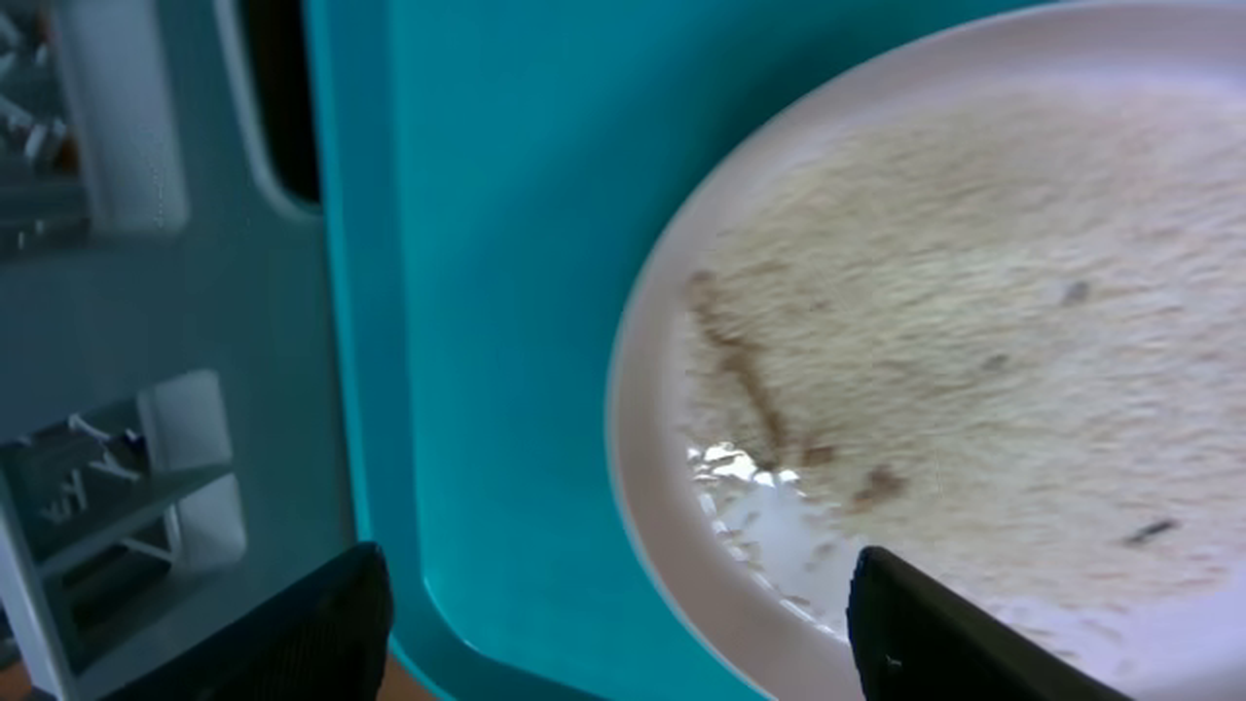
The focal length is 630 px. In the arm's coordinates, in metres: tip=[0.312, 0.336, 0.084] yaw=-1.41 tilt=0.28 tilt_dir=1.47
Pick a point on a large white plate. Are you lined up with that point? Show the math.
Large white plate: pixel (1149, 37)
Going straight down, the gripper lands at: (700, 379)
Gap right in the image ≈ 0.080 m
Gap up in the image ≈ 0.079 m
Image right, in the arm's axes = (cos(yaw), sin(yaw)) = (cos(-1.41), sin(-1.41)) = (0.160, -0.987)
Image up, in the arm's axes = (-sin(yaw), cos(yaw)) = (0.987, 0.160)
Move = gap right × image right + gap up × image up = 0.080 × (0.160, -0.987) + 0.079 × (0.987, 0.160) = (0.091, -0.066) m
New position = tip + move = (0.312, 0.336) + (0.091, -0.066) = (0.403, 0.270) m
Distance to move = √(0.091² + (-0.066)²) = 0.112 m
Lined up (within 0.02 m)? 0.112 ≥ 0.02, so no
